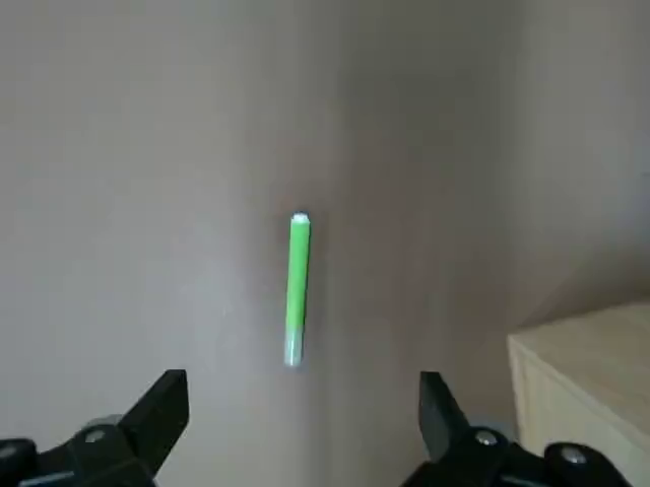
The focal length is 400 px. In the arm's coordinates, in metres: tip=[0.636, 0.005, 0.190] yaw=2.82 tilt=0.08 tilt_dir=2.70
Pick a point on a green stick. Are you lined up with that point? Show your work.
Green stick: at (297, 288)
Where the gripper would land: (304, 279)
Error right in the image ~ -0.006 m
Error up in the image ~ -0.008 m
Image right, in the arm's axes = (cos(yaw), sin(yaw)) = (cos(2.82), sin(2.82)) = (-0.949, 0.316)
Image up, in the arm's axes = (-sin(yaw), cos(yaw)) = (-0.316, -0.949)
Move = error right * image right + error up * image up = -0.006 * (-0.949, 0.316) + (-0.008) * (-0.316, -0.949) = (0.008, 0.006) m
Target = tip + move = (0.636, 0.005) + (0.008, 0.006) = (0.644, 0.011) m
Length of the move = sqrt(0.008**2 + 0.006**2) = 0.010 m
Lined up (within 0.02 m)? 0.010 < 0.02, so yes
